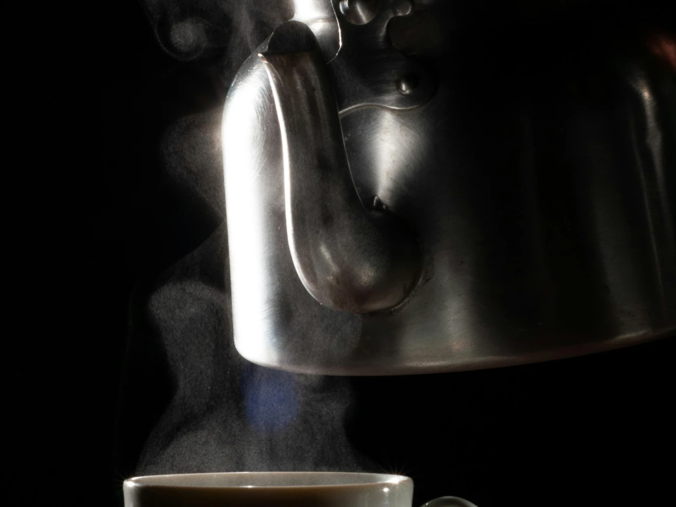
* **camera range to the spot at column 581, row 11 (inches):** 21.9
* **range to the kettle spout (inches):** 20.8
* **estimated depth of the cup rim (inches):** 22.3
